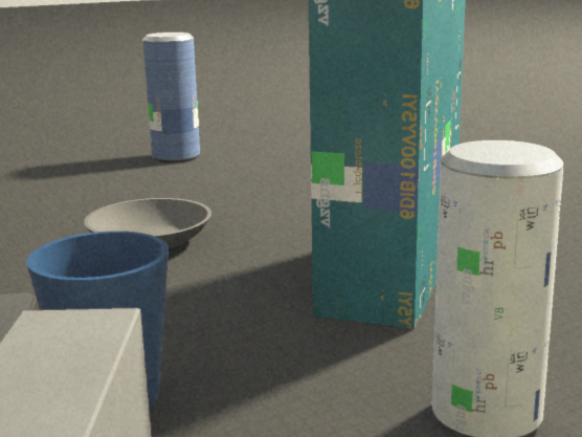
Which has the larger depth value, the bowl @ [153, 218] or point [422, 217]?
I think the bowl @ [153, 218].
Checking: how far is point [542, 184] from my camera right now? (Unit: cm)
About 34.8 centimeters.
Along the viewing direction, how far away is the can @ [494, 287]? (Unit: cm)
Its depth is about 36.0 centimeters.
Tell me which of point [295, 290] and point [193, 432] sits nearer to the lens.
Point [193, 432] is closer.
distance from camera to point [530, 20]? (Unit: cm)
239.4 centimeters or so.
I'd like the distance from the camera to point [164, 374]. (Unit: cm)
Approximately 45.9 centimeters.
